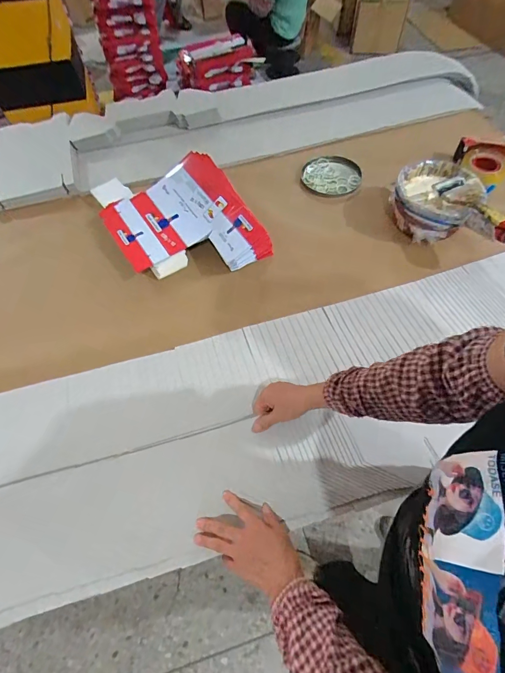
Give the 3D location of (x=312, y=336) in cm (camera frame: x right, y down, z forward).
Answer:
(12.7, 0.0, 75.7)

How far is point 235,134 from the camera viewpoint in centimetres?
122.0

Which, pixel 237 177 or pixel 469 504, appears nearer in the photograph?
pixel 469 504

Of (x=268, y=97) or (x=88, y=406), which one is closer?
(x=88, y=406)

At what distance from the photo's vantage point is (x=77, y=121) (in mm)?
1214

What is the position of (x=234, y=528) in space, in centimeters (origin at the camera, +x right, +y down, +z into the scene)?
(-2.7, 28.1, 52.2)

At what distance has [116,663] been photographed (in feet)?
3.457

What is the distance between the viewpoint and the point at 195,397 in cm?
67.2

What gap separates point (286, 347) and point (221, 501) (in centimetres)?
31.4

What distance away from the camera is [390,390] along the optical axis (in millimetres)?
470

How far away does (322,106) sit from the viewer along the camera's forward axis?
1209mm

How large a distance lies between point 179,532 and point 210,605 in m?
0.751

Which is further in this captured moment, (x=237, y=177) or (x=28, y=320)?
(x=237, y=177)

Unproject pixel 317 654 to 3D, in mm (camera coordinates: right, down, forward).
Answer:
(65, 321, 360)

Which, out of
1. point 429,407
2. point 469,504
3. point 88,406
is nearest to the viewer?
point 469,504

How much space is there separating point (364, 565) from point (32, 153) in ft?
5.726

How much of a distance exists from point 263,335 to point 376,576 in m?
0.924

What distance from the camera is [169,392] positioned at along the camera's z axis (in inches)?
26.57

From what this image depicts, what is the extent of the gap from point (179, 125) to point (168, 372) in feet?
2.982

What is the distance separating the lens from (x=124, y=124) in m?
1.128

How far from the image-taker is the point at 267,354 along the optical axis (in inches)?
28.26

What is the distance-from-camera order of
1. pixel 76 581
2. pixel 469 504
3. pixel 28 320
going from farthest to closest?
pixel 28 320 > pixel 76 581 > pixel 469 504

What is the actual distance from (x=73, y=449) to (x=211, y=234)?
0.538 m
